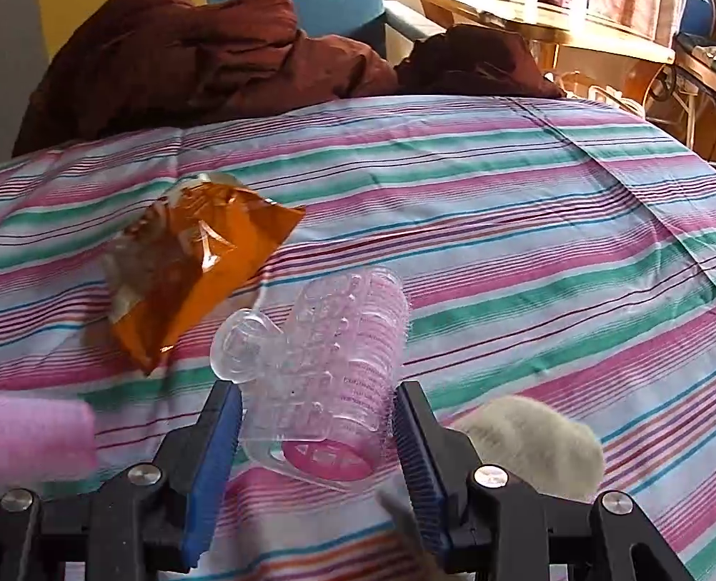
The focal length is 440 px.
nearer the camera, pixel column 87, row 241 or pixel column 148, row 142 = Pixel column 87, row 241
pixel column 540, row 283 or pixel column 194, row 390 in front = Pixel column 194, row 390
pixel column 118, row 33 z distance from camera = 337 mm
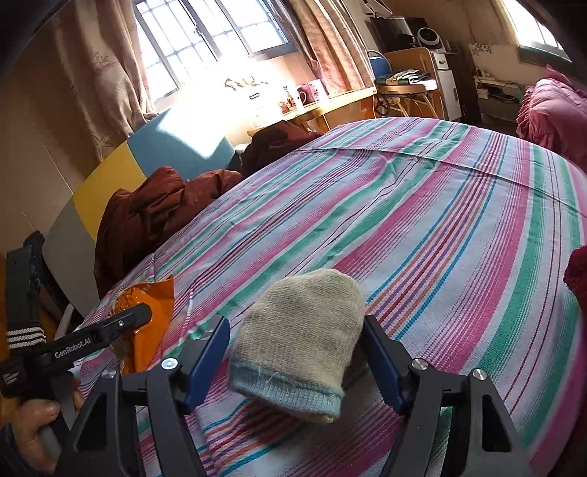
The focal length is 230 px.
nearer the camera, pixel column 256, row 139 or pixel column 409, row 101 = Pixel column 256, row 139
pixel column 288, row 318 or pixel column 386, row 298 in front = Pixel column 288, row 318
pixel column 466, row 293 z distance from camera = 101 mm
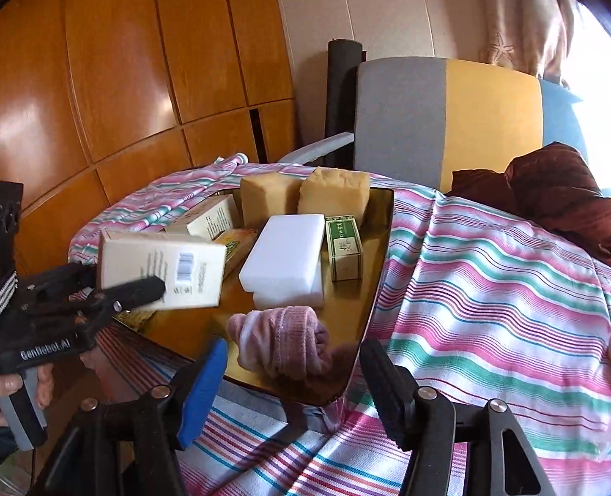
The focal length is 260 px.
nearer the camera, pixel column 381, row 385 or pixel column 248, row 344 = Pixel column 381, row 385
pixel column 198, row 186 or pixel column 136, row 348 in front = Pixel column 136, row 348
pixel column 282, row 132 z distance from camera = 1333 mm
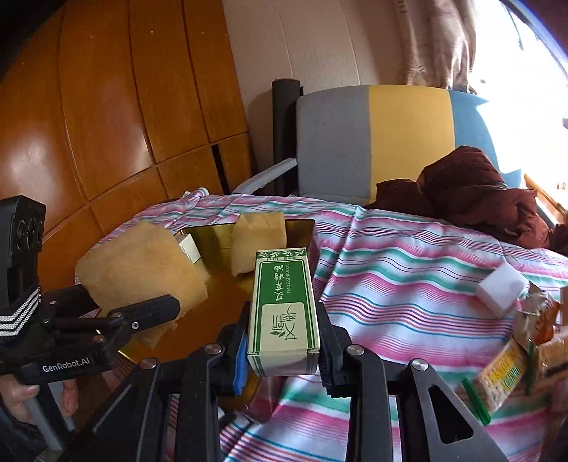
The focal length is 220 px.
nearer the camera, pixel column 402, row 202 or pixel column 411, row 101 = Pixel column 402, row 202
pixel column 142, row 129 or pixel column 398, row 337 in front = Pixel column 398, row 337
pixel column 252, row 362 z distance from camera = 85 mm
